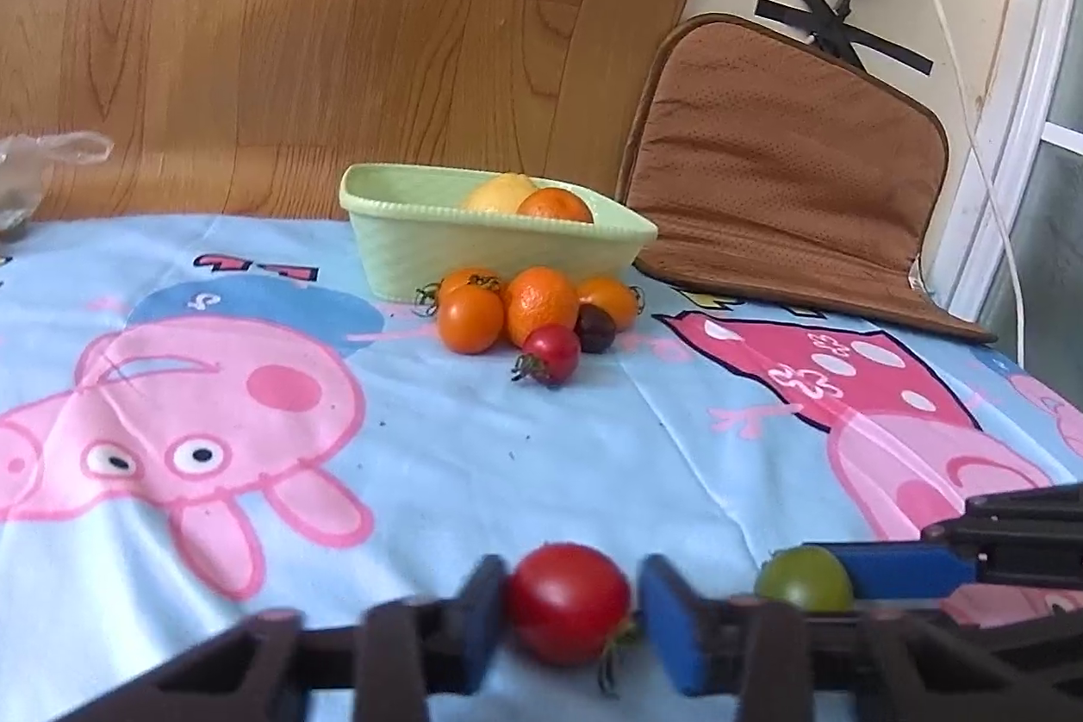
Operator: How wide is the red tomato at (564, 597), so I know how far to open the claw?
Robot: My estimate is 2.7 centimeters.
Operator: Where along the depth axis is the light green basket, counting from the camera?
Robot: It's roughly 28.7 centimeters from the lens.
